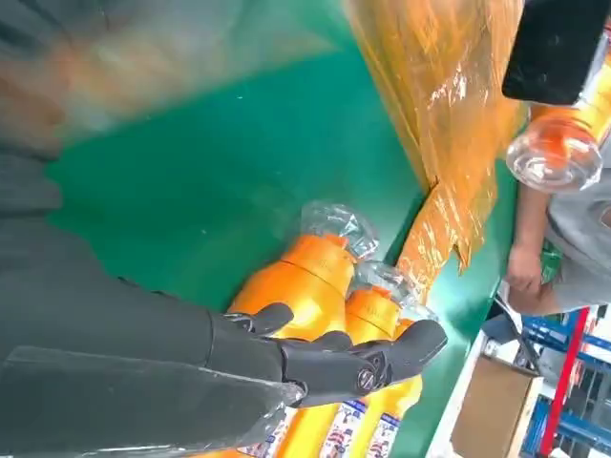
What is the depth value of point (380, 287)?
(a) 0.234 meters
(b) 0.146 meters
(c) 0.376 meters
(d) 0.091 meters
c

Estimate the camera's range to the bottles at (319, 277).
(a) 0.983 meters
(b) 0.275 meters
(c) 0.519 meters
b

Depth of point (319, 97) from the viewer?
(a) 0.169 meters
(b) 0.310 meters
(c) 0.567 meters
b

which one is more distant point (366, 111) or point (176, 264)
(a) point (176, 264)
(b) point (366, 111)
b

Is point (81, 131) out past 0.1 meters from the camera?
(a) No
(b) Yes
b

